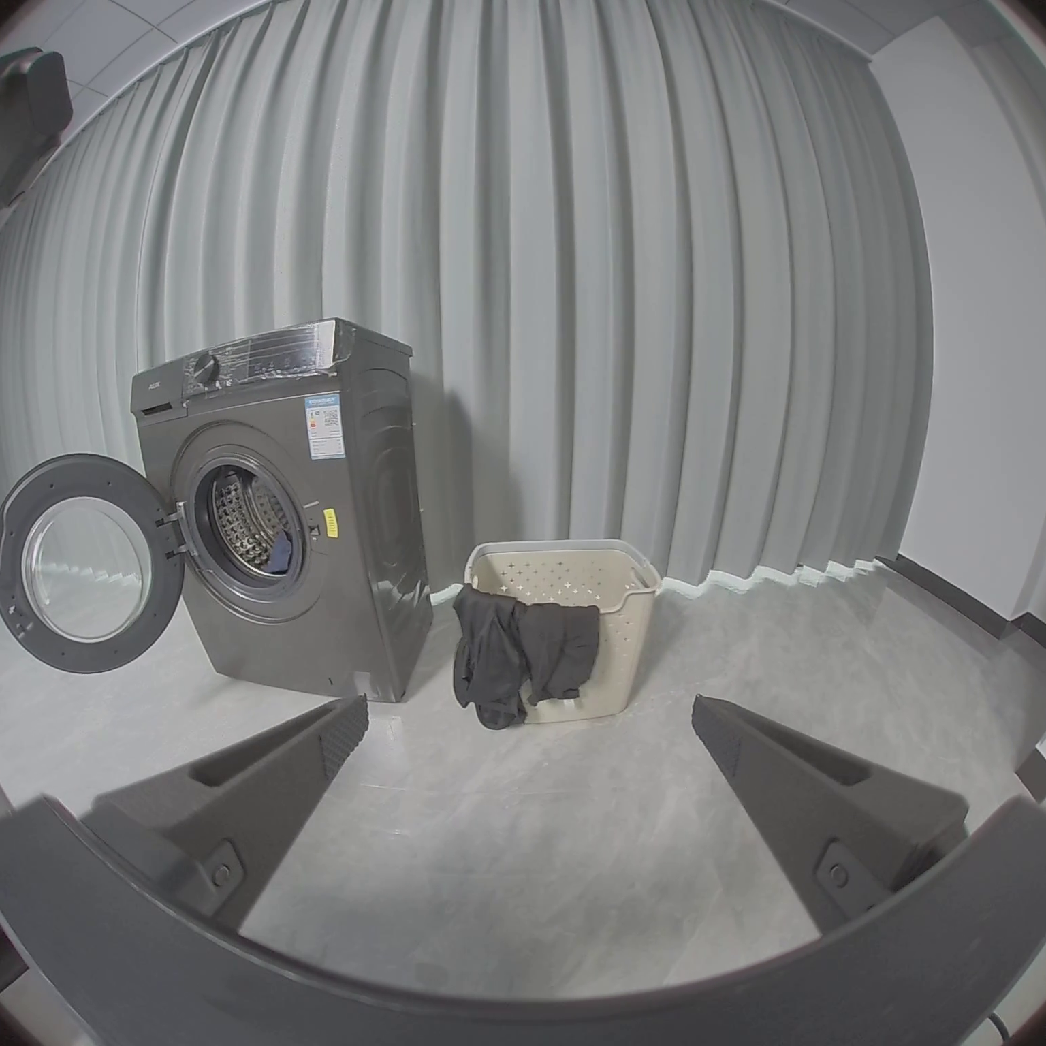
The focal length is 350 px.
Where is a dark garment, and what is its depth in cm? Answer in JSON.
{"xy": [546, 644], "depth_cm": 60.6}
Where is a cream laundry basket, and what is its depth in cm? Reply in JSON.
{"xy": [605, 575], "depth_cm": 88.4}
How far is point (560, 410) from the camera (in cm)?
107.1
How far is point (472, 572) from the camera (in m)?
0.767
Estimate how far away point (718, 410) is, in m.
1.078
